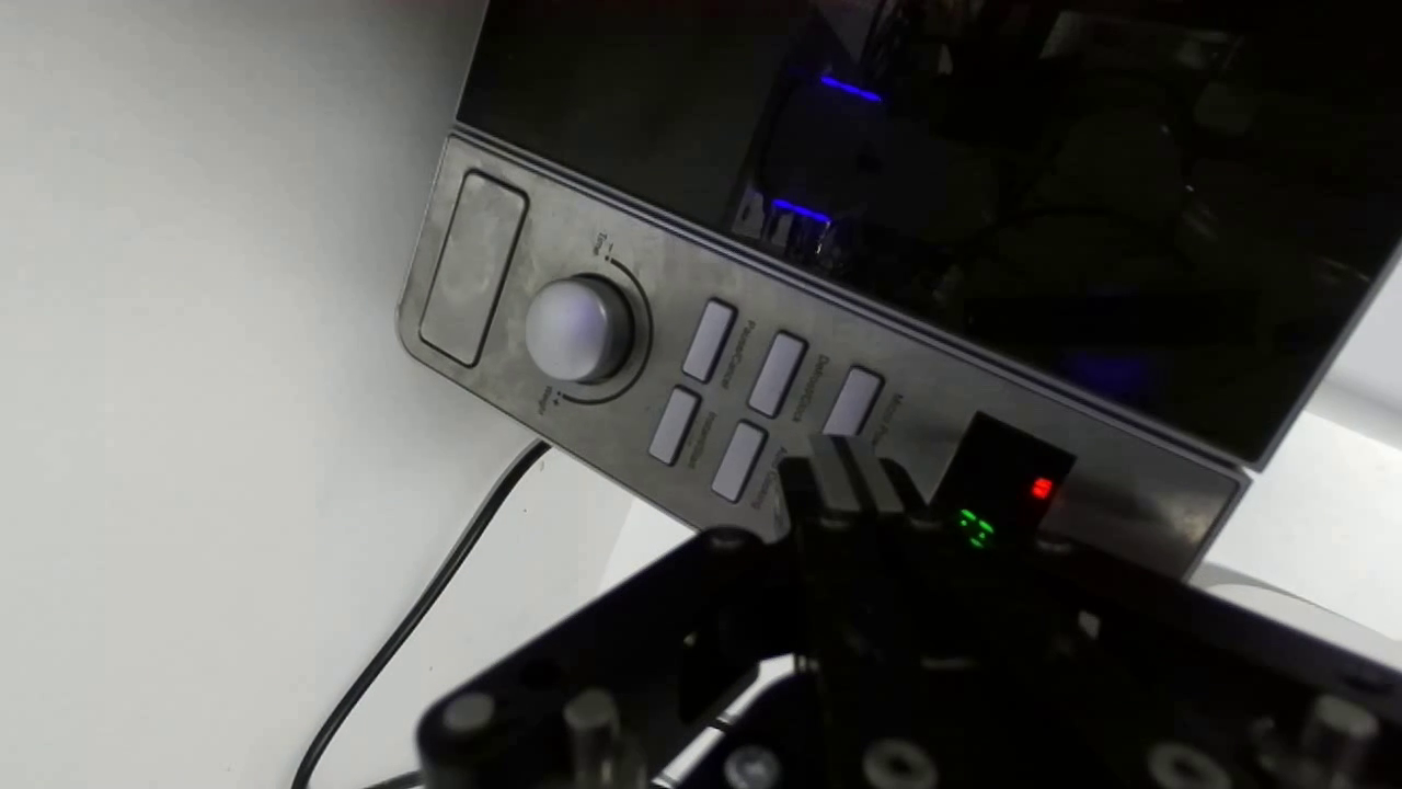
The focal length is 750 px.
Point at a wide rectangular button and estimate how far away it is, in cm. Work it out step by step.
Location: (747, 442)
Opposite edges: (723, 496), (754, 426)
Apparent span = √((754 − 723)² + (496 − 426)²) = 77 px
Physical span ≈ 2.2 cm
Depth = focal length × physical span / apparent span = 750 × 2.2 / 77 = 21.4 cm
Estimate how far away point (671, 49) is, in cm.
20.5
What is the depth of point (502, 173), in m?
0.232
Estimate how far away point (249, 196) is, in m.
0.208
